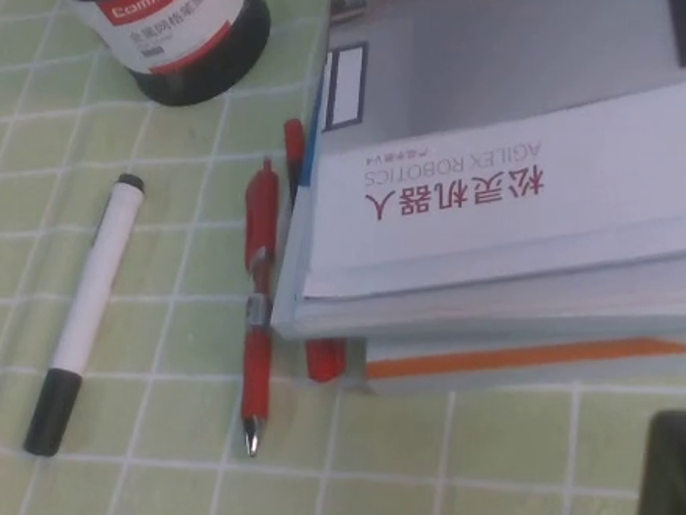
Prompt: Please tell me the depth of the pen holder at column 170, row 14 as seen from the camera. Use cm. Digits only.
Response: 45.9

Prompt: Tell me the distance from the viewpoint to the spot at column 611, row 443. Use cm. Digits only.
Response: 33.2

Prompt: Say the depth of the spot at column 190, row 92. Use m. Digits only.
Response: 0.497

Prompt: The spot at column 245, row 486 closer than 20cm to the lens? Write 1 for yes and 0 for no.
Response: 0

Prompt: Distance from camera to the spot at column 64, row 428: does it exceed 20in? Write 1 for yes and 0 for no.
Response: 0

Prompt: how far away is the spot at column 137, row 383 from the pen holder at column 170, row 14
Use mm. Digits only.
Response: 176

